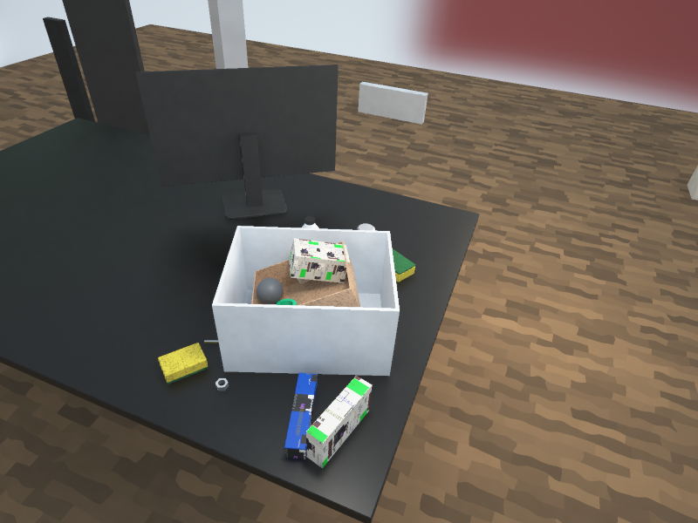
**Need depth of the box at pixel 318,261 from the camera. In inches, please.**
45.2

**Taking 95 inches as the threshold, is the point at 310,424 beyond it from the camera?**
No

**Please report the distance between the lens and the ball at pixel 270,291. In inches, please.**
45.3

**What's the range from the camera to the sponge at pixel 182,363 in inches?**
44.1

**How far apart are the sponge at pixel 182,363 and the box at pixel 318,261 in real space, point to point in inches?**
15.7

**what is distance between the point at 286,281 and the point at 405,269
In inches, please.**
14.5

